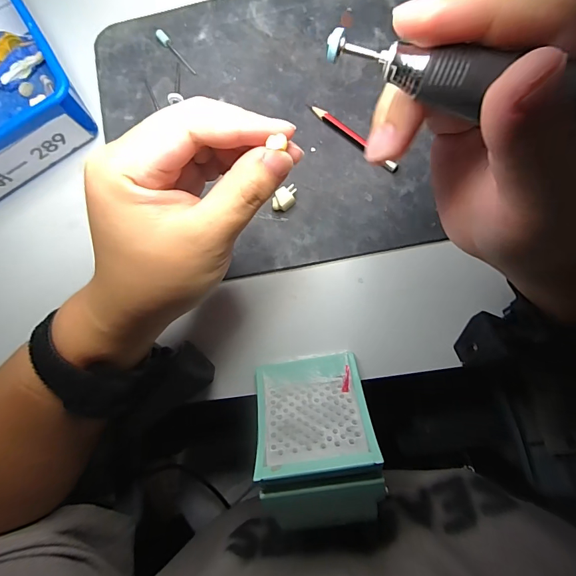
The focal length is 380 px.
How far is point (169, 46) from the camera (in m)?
0.314
